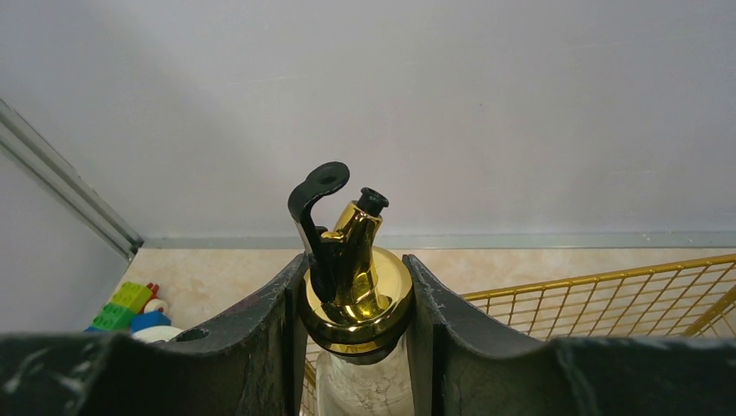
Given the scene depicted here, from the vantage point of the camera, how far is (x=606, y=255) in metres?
0.45

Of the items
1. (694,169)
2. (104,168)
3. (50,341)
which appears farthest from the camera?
(104,168)

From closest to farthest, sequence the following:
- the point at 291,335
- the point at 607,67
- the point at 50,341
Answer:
1. the point at 50,341
2. the point at 291,335
3. the point at 607,67

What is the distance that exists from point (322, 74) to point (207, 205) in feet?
0.93

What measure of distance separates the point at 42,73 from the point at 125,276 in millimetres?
290

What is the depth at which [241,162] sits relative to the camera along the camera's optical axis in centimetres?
46.4

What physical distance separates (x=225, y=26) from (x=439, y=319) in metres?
0.35

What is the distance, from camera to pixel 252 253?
54.0cm

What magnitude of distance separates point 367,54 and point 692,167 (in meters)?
0.37

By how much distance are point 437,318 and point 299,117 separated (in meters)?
0.36

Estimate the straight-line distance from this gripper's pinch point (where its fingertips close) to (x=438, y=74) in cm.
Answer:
26.1

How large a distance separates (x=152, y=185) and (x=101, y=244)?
6.21 inches

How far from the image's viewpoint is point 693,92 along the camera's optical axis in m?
0.34

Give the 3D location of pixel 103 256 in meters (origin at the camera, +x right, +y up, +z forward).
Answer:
(-0.414, -0.073, 0.581)

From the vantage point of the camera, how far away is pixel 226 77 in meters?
0.38

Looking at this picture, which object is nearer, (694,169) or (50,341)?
(50,341)

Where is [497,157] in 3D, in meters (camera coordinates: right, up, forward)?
(0.144, 0.059, 0.417)

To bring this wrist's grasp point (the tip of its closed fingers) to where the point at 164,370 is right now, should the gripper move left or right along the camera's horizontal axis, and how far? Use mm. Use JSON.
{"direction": "left", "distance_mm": 19}

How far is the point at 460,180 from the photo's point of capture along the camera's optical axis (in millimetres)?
449

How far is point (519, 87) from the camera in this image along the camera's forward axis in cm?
35.4

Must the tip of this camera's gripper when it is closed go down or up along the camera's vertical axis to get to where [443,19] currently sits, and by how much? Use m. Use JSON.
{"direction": "up", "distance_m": 0.182}

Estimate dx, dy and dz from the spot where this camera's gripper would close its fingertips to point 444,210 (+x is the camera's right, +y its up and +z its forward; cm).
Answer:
(10.4, 2.1, 34.0)

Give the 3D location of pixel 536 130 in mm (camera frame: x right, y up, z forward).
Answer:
(174, 83, 387)

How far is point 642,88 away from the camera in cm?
34.2

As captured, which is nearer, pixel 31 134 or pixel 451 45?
pixel 451 45

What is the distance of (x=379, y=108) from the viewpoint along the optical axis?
15.25 inches

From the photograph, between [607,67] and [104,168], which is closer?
[607,67]
